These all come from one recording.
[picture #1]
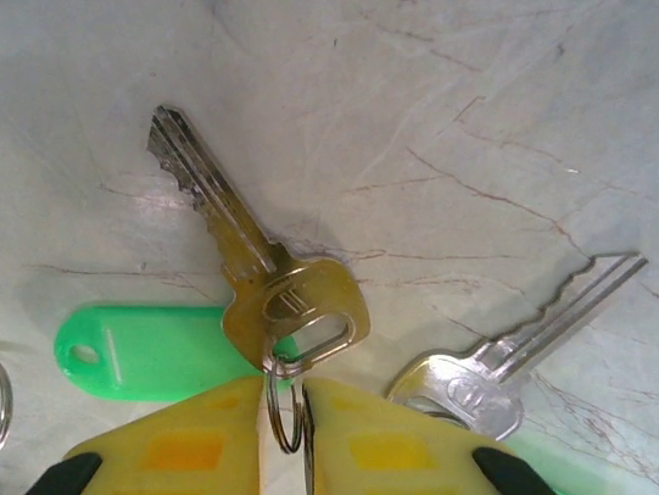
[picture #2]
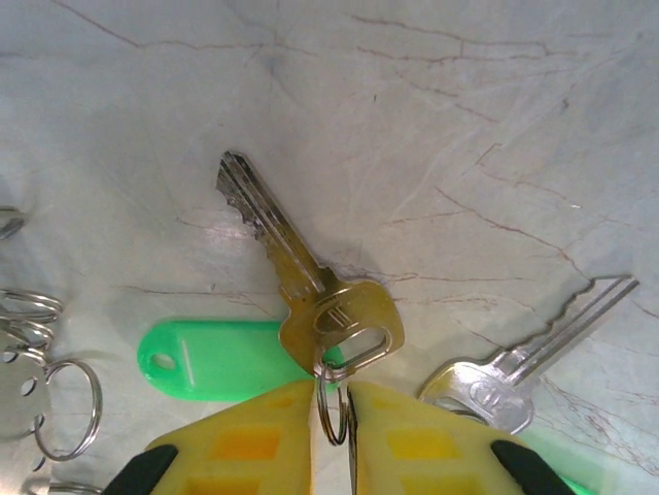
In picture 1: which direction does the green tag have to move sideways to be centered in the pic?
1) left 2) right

2) right

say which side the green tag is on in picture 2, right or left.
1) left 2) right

1) left

